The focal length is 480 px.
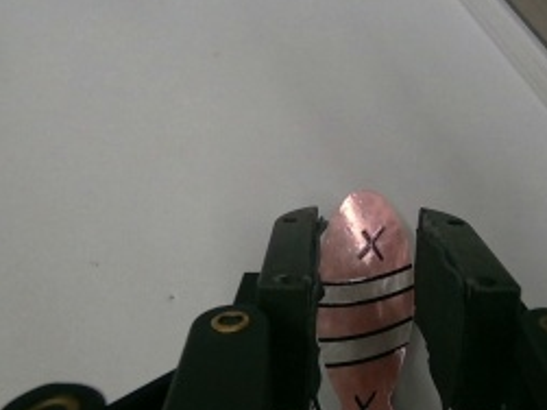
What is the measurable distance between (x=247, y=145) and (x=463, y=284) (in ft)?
0.262

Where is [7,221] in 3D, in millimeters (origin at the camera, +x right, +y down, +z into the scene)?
(-71, 4, 134)

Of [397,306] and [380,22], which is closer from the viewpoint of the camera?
[397,306]

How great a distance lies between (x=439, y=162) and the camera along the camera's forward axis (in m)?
0.126

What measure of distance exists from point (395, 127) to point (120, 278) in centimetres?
8.4

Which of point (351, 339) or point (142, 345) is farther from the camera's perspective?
point (142, 345)

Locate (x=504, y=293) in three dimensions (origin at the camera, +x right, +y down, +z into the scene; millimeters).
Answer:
(33, 13, 65)

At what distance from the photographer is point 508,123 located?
128mm

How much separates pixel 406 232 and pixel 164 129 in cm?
7.4

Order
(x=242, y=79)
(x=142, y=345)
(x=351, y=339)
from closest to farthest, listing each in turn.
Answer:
1. (x=351, y=339)
2. (x=142, y=345)
3. (x=242, y=79)

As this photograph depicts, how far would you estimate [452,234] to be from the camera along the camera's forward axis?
0.270 ft

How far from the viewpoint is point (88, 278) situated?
126 mm

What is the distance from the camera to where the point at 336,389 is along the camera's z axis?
87 millimetres

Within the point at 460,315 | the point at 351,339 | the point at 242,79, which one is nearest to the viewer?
the point at 460,315

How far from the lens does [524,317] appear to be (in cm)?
6.4

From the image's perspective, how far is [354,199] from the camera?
10.1 centimetres

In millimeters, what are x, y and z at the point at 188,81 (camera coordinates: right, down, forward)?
(-25, -36, 144)

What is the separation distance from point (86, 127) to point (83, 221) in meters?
0.029

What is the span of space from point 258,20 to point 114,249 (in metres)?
0.081

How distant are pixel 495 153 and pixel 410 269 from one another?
0.053 meters

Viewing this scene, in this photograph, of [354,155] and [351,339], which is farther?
[354,155]

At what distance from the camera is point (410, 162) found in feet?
0.417

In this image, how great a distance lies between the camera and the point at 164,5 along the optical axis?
0.155m
